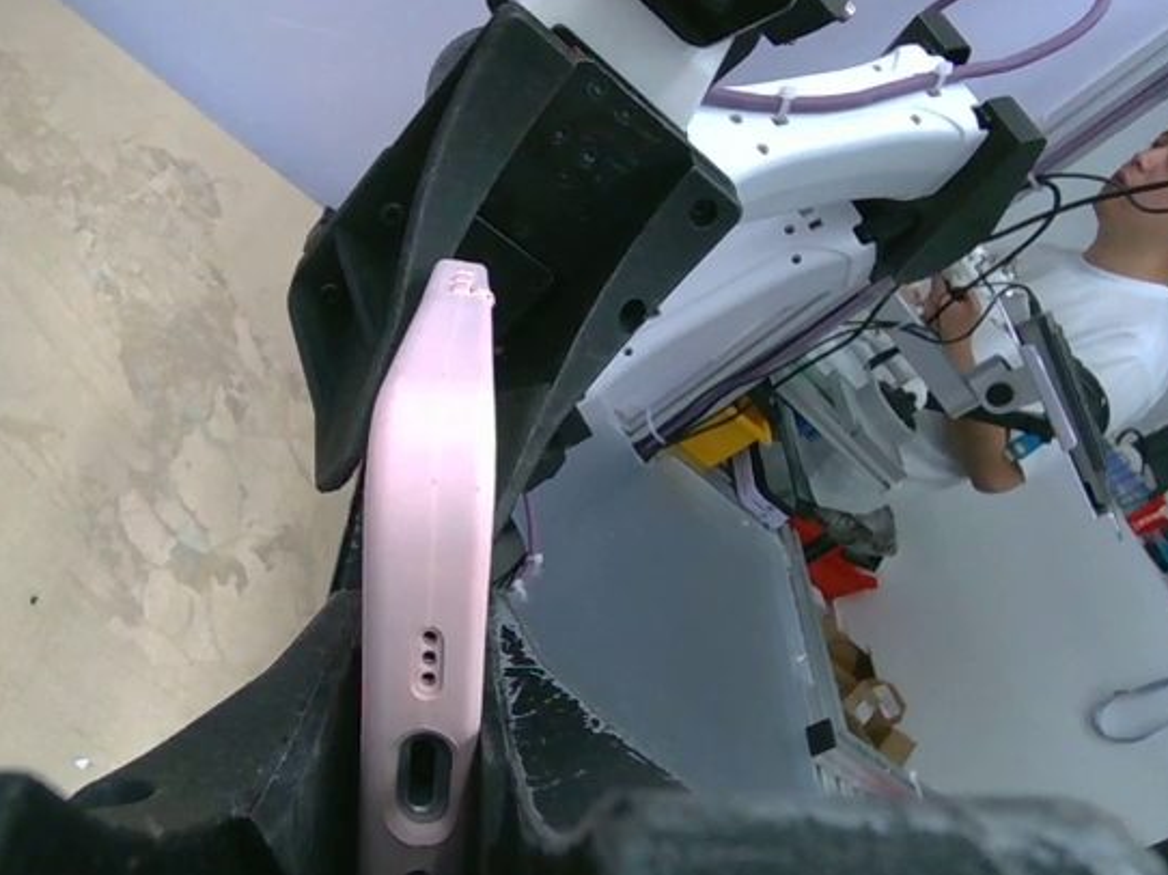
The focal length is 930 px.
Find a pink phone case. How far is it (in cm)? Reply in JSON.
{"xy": [429, 464], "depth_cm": 8.9}
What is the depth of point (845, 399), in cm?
147.7
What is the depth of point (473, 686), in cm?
8.9
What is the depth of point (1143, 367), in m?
1.435
